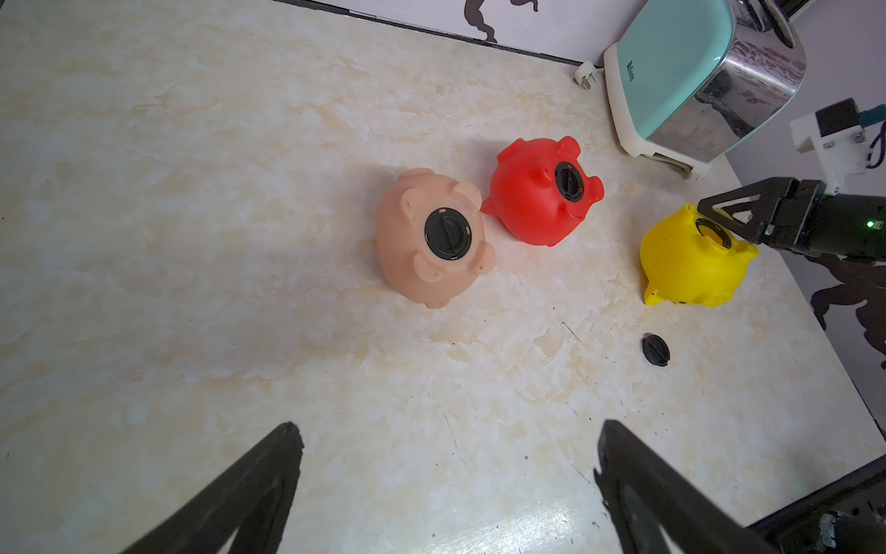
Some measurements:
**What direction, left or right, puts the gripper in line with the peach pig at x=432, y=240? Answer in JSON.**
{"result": "left"}

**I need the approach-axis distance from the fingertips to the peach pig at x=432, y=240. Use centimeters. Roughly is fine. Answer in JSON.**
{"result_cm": 18}

